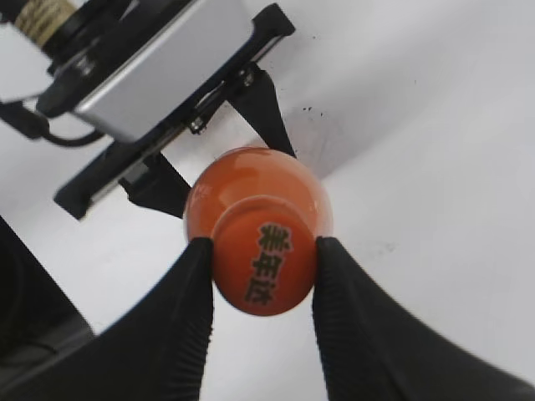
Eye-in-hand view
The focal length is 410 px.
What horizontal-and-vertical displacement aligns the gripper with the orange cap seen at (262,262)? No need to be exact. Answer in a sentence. Slide 0 centimeters left and 1 centimeter up.
